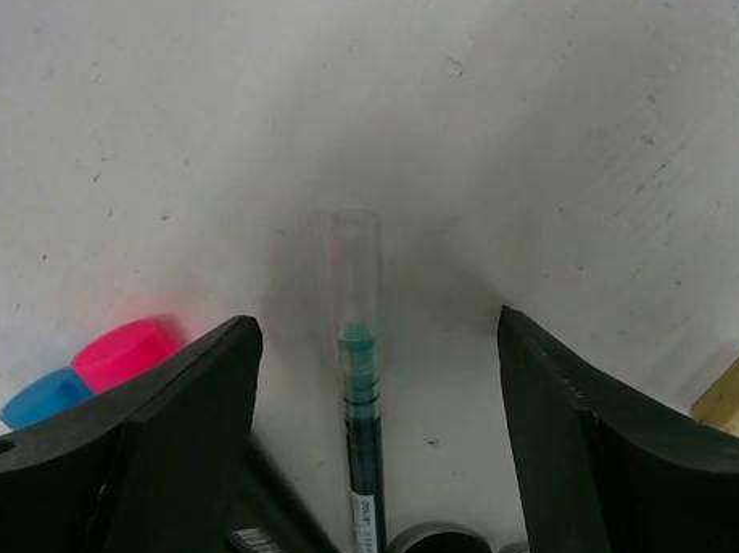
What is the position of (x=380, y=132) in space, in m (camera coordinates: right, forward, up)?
(0.002, 0.131, 0.030)

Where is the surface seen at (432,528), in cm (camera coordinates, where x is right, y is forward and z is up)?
(1.9, 19.4, -7.5)

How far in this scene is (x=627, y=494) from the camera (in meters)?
0.064

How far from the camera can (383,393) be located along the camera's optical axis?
168 mm

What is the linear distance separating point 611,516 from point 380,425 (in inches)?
4.30

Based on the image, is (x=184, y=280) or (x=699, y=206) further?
(x=184, y=280)

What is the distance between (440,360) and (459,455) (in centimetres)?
3.3

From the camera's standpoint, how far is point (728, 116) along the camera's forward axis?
4.59 inches

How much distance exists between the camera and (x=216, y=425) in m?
0.115

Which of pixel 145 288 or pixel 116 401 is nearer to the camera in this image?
pixel 116 401

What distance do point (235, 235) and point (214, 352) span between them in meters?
0.041

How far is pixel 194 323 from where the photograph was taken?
16.7cm

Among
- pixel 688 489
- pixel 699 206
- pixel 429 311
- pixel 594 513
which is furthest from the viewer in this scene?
pixel 429 311

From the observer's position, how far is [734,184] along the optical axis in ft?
0.404

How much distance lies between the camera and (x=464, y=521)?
190 mm

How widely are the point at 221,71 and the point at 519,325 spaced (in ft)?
0.263

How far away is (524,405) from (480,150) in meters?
0.051

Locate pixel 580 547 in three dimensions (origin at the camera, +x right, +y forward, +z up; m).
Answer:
(0.027, 0.081, -0.035)

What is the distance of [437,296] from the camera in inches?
5.89

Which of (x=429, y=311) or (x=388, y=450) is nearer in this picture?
(x=429, y=311)

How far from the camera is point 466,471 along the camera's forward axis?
17.9 centimetres

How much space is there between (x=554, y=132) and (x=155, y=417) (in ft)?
0.292

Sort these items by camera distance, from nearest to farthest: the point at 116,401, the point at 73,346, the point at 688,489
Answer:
the point at 688,489
the point at 116,401
the point at 73,346
